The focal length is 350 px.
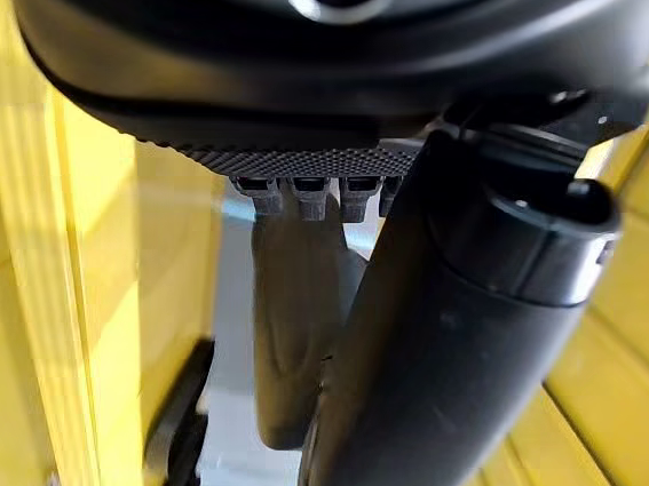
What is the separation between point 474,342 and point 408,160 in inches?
1.93

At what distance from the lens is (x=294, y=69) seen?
0.05 m

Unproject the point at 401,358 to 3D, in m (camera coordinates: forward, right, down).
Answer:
(0.068, 0.015, 0.023)

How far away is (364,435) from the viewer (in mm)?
81

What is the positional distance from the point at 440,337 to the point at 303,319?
0.426 ft

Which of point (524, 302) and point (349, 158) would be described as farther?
point (349, 158)

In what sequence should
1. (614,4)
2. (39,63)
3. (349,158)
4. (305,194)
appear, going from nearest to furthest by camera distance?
(614,4) → (39,63) → (349,158) → (305,194)

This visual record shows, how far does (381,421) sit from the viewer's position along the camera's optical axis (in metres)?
0.08

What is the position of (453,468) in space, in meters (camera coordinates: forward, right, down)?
(0.077, 0.029, 0.051)

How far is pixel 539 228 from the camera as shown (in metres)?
0.05

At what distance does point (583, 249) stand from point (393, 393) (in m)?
0.04

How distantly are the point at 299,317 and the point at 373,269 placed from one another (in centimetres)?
12.2

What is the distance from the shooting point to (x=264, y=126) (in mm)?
67

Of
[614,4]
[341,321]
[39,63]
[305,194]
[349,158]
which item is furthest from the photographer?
[341,321]

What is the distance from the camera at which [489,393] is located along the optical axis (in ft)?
0.21

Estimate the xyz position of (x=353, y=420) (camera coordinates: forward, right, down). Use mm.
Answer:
(81, 7, 42)

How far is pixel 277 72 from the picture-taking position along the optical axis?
5.5cm

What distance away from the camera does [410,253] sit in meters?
0.06

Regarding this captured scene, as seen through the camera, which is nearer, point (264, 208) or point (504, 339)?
point (504, 339)

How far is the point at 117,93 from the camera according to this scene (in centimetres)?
6.8

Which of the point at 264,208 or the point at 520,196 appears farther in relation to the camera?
the point at 264,208

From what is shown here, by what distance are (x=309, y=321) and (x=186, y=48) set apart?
0.489 feet

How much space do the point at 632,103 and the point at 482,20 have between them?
29 millimetres
